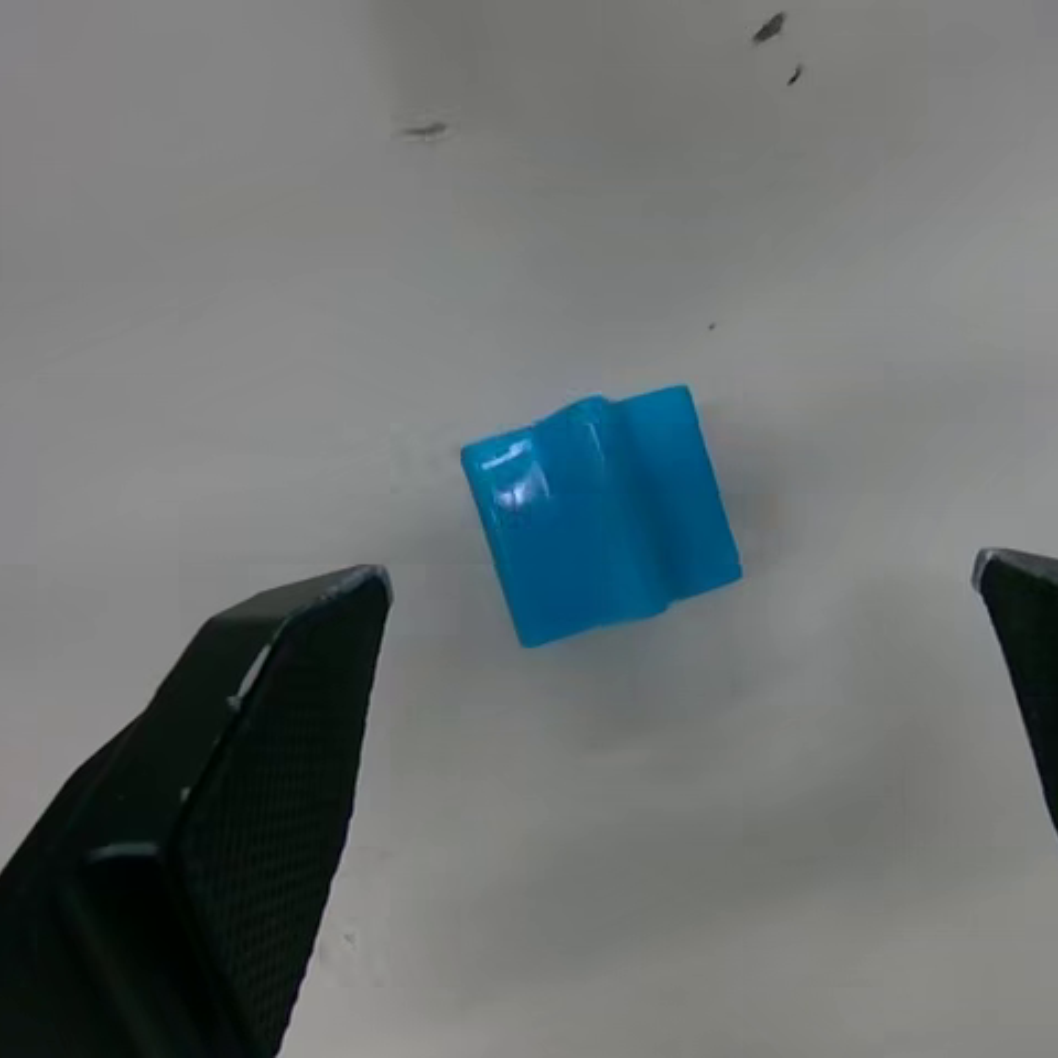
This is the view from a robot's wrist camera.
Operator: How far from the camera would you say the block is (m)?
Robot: Around 0.115 m.
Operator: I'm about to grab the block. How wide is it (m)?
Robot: The block: about 0.032 m.
